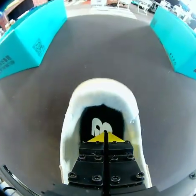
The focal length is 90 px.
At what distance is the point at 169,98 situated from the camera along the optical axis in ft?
0.553

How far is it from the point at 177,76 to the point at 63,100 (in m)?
0.332

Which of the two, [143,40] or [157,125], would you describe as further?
[143,40]

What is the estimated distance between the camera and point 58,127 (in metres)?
0.157

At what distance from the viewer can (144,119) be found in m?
0.158

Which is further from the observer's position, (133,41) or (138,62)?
(133,41)

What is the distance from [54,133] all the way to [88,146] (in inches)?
4.52

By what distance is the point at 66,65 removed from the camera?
0.193m

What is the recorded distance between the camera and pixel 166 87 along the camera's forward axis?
177 mm

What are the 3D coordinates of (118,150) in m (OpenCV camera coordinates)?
(0.018, 0.049, 0.069)

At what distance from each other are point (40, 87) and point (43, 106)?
49 millimetres

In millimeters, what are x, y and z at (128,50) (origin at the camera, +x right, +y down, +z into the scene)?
(80, -131, 204)

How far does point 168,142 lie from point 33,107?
338mm

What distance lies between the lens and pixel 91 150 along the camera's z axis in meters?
0.070

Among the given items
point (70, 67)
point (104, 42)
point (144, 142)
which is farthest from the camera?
point (104, 42)

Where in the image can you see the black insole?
(101, 119)

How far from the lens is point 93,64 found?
0.629 ft

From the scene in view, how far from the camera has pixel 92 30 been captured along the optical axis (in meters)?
0.231
